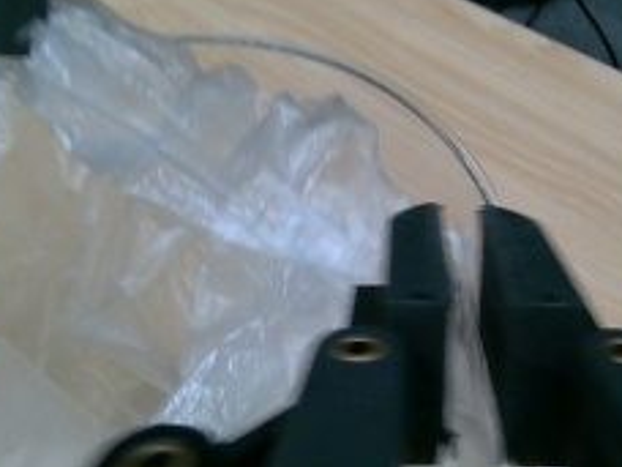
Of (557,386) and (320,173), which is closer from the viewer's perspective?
(557,386)

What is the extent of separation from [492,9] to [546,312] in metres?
1.633

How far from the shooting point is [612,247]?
29.3 cm

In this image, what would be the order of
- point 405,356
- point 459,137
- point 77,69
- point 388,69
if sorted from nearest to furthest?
point 405,356 → point 77,69 → point 459,137 → point 388,69

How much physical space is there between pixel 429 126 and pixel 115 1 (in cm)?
27.6

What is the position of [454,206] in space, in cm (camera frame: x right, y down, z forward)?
(8.0, -1.5, 32.3)

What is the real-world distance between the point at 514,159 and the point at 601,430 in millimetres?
299

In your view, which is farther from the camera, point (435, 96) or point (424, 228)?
point (435, 96)

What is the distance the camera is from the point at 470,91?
37.9cm

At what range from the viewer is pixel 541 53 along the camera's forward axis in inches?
15.58

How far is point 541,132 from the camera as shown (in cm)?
34.9

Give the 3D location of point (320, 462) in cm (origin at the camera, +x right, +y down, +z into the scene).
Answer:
(0.1, 2.0, 5.4)

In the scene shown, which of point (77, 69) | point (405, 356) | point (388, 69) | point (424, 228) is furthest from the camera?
point (388, 69)

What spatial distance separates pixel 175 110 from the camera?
177mm

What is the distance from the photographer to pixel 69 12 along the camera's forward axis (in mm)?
158

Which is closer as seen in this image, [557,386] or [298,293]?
[557,386]

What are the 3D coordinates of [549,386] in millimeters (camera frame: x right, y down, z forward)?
(31, 20, 75)

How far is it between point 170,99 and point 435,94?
24.3cm

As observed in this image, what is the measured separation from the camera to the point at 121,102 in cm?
17.5

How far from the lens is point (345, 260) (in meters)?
0.173

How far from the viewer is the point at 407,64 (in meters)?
0.401

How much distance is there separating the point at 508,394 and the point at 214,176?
12.1cm
